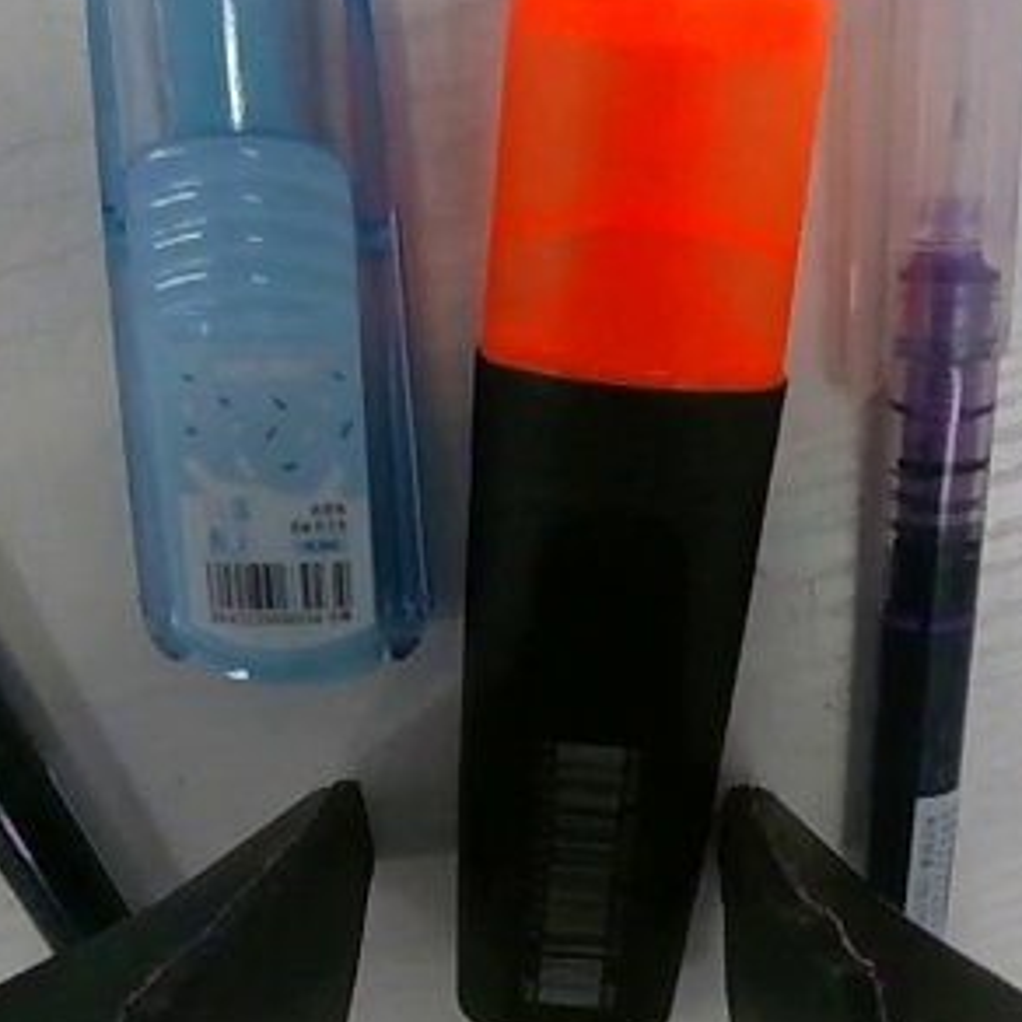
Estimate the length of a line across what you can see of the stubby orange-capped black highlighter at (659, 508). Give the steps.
True span ≈ 2.6 cm
Edges: (473, 489), (762, 520)
Apparent span = √((762 − 473)² + (520 − 489)²) = 291 px
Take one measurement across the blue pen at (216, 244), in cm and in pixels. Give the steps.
True span ≈ 2.4 cm
Edges: (111, 254), (397, 227)
Apparent span = √((397 − 111)² + (254 − 227)²) = 287 px
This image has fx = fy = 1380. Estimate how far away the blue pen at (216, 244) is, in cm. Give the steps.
Distance = focal length × true span ÷ apparent span = 1380 × 2.4 ÷ 287 = 11.5 cm
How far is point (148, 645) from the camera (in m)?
0.140
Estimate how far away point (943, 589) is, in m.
0.131
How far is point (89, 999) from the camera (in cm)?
8.7
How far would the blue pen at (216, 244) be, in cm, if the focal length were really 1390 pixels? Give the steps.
Distance = focal length × true span ÷ apparent span = 1390 × 2.4 ÷ 287 = 11.6 cm
